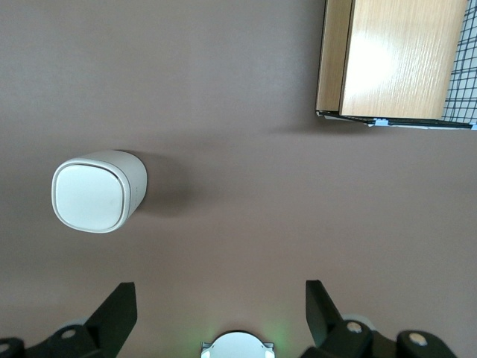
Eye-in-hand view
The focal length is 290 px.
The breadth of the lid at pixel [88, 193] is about 0.12 m.
